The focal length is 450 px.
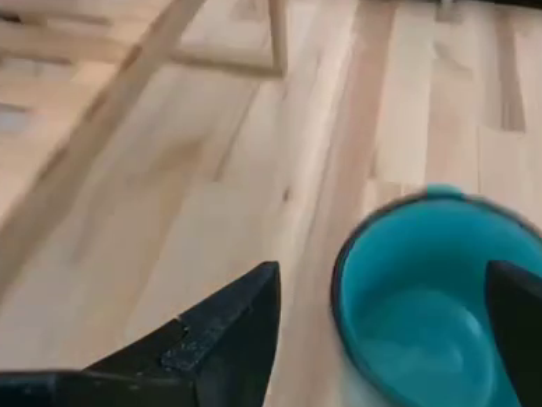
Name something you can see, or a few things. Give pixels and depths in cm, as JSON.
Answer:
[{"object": "teal mug", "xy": [450, 318], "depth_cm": 27.2}]

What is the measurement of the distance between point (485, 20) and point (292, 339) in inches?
16.10

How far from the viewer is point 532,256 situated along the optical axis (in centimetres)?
24.0

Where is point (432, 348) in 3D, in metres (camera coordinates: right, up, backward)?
(0.098, -0.088, -0.262)

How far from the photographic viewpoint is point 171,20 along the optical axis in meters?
0.203

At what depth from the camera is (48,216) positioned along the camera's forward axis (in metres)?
0.148

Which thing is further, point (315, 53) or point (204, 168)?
point (315, 53)

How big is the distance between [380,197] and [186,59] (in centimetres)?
24.1

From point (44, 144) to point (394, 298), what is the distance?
0.213 m

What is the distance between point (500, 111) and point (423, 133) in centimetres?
8.1

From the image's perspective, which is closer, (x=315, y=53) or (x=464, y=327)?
(x=464, y=327)

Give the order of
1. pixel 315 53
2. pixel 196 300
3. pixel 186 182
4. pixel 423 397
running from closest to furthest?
pixel 423 397 < pixel 196 300 < pixel 186 182 < pixel 315 53

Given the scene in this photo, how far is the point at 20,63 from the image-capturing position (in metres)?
0.179

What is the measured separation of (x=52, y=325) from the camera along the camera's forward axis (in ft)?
1.000

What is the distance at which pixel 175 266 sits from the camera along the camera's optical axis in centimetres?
31.8

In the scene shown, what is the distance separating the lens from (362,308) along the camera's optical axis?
273 millimetres

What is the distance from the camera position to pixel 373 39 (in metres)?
0.455

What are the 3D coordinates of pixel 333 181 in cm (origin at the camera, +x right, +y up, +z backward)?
(4.9, 1.7, -34.9)
